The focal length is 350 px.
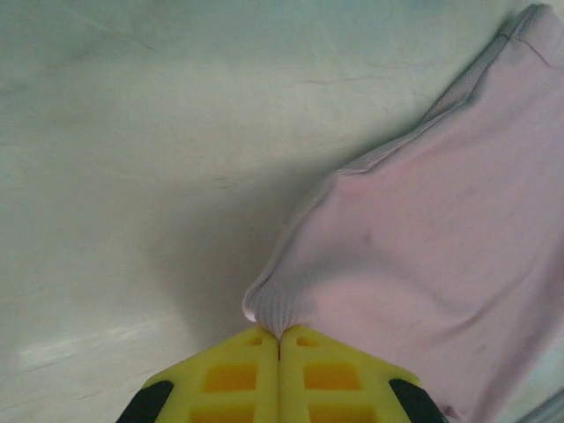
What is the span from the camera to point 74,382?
153 mm

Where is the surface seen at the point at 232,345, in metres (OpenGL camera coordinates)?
(-0.010, -0.029, -0.076)

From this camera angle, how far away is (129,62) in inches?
5.23

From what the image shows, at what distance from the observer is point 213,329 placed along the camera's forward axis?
18.1 cm

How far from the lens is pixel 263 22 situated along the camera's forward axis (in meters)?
0.154

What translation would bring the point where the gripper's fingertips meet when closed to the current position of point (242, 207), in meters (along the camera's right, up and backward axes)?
(-0.018, 0.038, -0.080)

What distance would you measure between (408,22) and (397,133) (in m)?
0.062

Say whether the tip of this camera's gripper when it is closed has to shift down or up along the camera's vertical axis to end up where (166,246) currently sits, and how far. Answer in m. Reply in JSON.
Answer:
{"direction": "up", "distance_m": 0.020}

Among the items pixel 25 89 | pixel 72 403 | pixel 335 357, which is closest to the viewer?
pixel 335 357

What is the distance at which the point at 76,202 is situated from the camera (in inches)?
5.34

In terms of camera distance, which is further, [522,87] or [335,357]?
[522,87]

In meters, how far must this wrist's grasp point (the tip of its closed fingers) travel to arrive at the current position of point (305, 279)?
0.098

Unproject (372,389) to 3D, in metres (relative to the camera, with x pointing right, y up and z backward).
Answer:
(0.017, -0.031, -0.060)

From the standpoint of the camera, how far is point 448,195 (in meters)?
0.240

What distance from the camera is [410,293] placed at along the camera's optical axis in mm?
241

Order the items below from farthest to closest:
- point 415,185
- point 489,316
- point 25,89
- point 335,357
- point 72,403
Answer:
point 489,316 → point 415,185 → point 72,403 → point 25,89 → point 335,357

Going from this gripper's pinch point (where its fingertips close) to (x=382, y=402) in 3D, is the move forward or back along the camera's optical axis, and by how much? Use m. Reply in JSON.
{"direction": "back", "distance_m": 0.036}

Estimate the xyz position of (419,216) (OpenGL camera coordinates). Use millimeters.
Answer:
(94, -2, -229)

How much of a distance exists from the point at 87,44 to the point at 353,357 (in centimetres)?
13.6

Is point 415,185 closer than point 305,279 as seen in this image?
No

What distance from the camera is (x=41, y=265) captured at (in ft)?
0.443

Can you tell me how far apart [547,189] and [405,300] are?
185 mm

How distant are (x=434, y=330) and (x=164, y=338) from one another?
209 millimetres

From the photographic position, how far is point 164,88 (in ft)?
0.463

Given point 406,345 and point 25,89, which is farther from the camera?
point 406,345

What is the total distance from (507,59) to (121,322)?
0.283m

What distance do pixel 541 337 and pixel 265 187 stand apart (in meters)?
0.360
